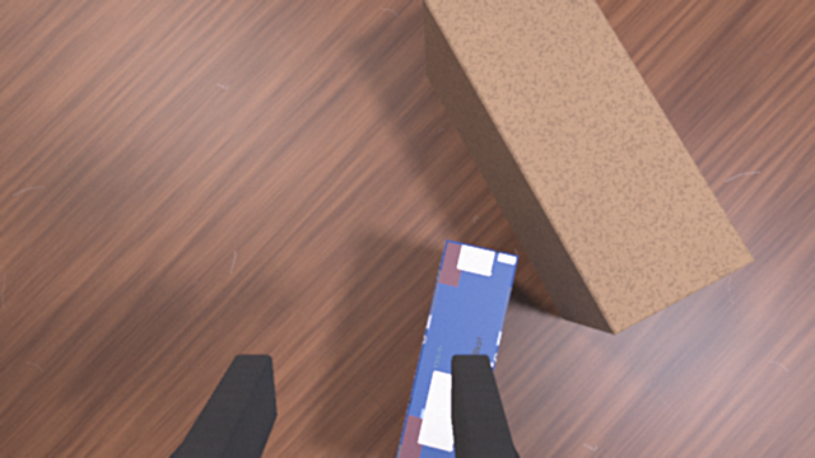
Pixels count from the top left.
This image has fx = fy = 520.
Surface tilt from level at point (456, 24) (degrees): 0 deg
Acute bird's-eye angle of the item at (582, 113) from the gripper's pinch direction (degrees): 62 deg
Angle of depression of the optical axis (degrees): 83 deg
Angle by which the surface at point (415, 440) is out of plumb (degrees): 90 deg
